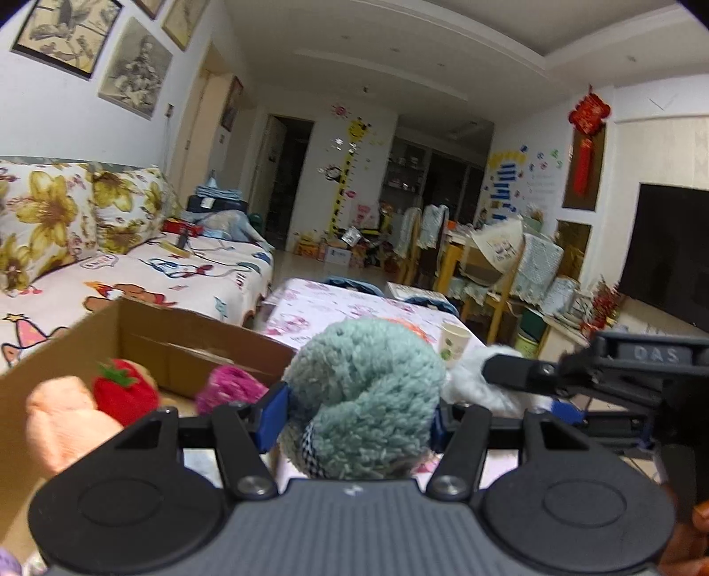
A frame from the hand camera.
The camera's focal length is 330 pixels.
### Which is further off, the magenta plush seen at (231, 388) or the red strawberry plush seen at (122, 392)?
magenta plush

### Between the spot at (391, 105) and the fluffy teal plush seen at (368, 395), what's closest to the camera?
fluffy teal plush seen at (368, 395)

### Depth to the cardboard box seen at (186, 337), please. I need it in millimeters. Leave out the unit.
268

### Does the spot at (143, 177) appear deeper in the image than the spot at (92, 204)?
yep

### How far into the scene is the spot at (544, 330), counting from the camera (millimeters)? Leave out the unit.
1552

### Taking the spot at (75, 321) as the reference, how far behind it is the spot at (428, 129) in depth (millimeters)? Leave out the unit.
3148

